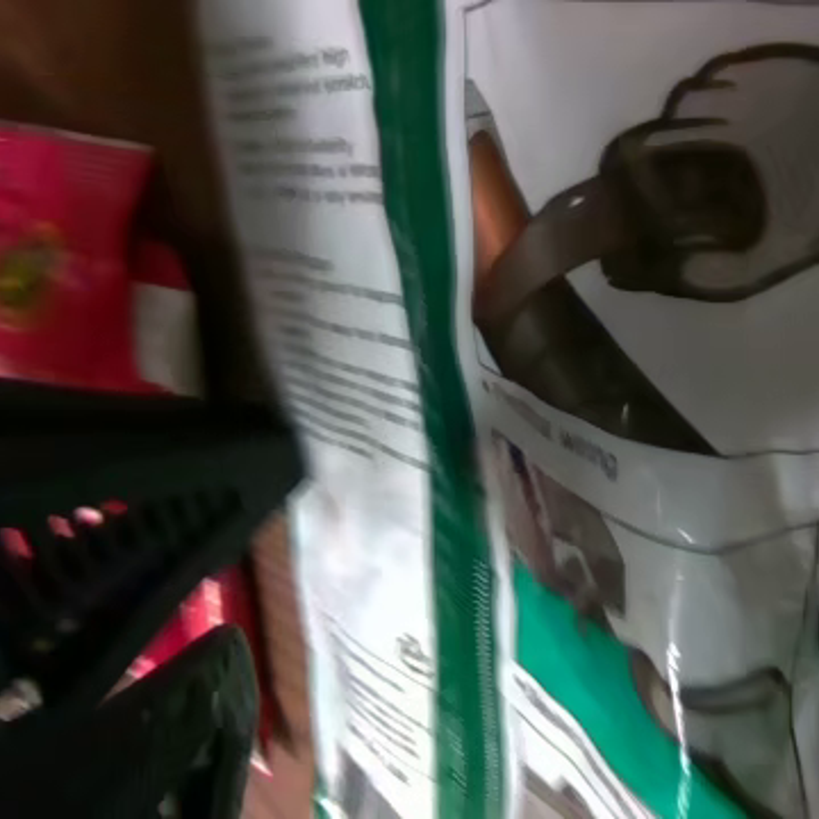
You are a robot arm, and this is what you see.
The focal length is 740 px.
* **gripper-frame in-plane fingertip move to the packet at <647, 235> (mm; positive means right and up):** [15, 53]
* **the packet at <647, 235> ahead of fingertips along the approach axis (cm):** 1.6
